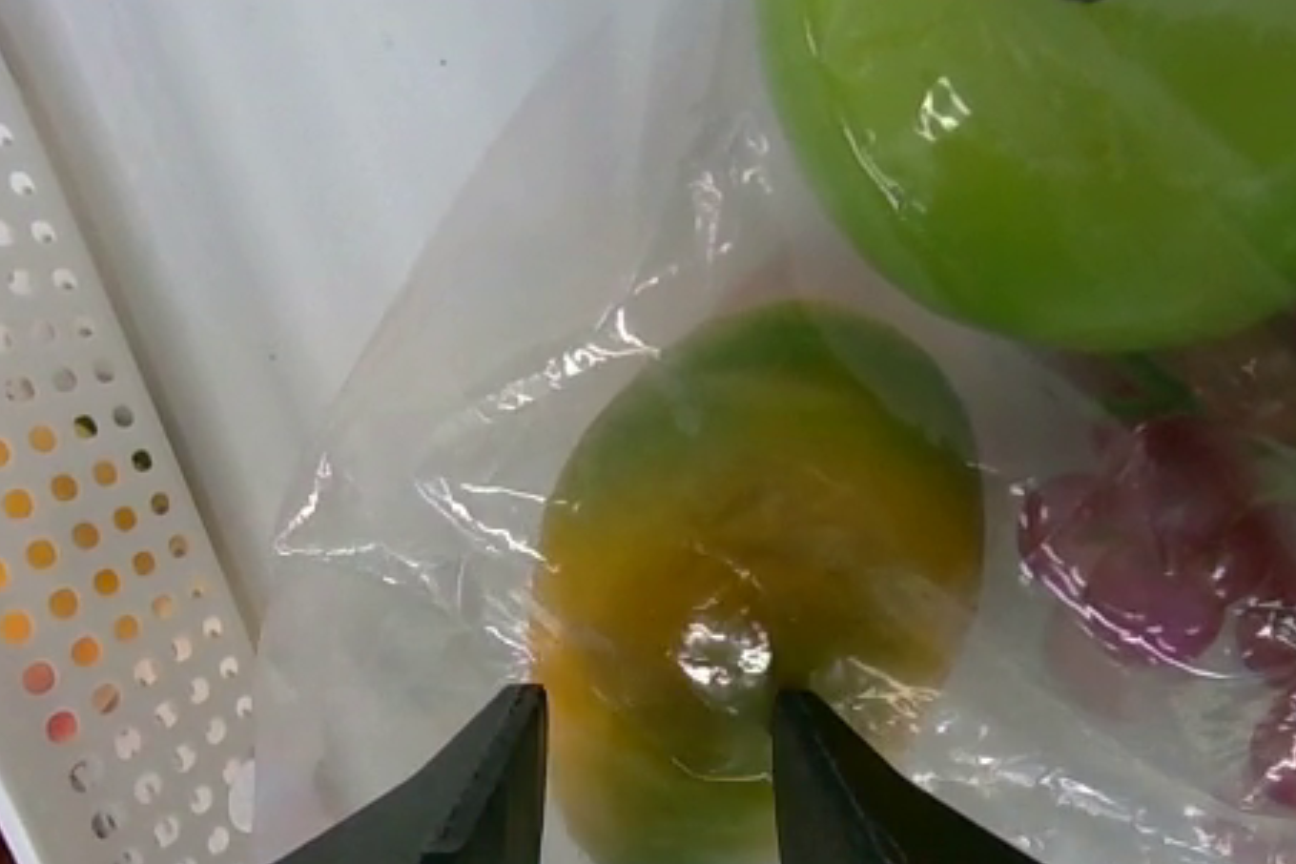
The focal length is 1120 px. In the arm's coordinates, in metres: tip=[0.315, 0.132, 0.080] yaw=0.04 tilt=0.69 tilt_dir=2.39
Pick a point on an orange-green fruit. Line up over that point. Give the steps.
Orange-green fruit: pixel (762, 522)
Going straight down, the gripper lands at: (709, 663)
Gap right in the image ≈ 0.005 m
Gap up in the image ≈ 0.021 m
Image right, in the arm's axes = (cos(yaw), sin(yaw)) = (cos(0.04), sin(0.04)) = (0.999, 0.040)
Image up, in the arm's axes = (-sin(yaw), cos(yaw)) = (-0.040, 0.999)
Move = gap right × image right + gap up × image up = 0.005 × (0.999, 0.040) + 0.021 × (-0.040, 0.999) = (0.004, 0.021) m
Target = tip + move = (0.315, 0.132) + (0.004, 0.021) = (0.319, 0.153) m
Length of the move = √(0.004² + 0.021²) = 0.021 m
Already lined up (within 0.02 m)? 0.021 ≥ 0.02, so no
